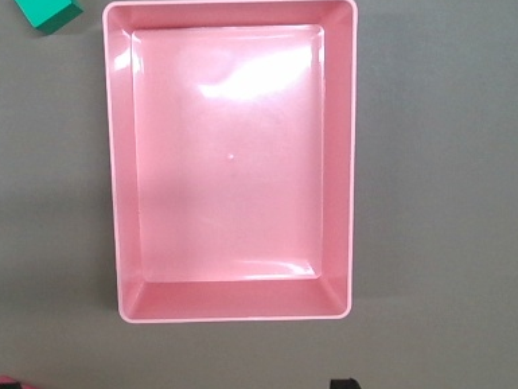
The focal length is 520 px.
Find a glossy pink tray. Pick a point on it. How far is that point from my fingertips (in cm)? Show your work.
Where the fingertips would meet: at (177, 388), depth: about 16.4 cm
Glossy pink tray: at (115, 170), depth: about 52.9 cm
Forward = object depth - fingertip depth = 52.9 - 16.4 = 36.5 cm
Right of the fingertips: about -8.7 cm
Down from the fingertips: about -8.9 cm
Total distance = sqrt(forward^2 + right^2 + down^2) = sqrt(36.5^2 + (-8.7)^2 + (-8.9)^2) = 38.6 cm
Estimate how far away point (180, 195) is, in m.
0.62
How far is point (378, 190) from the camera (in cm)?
61.6
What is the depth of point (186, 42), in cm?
58.7
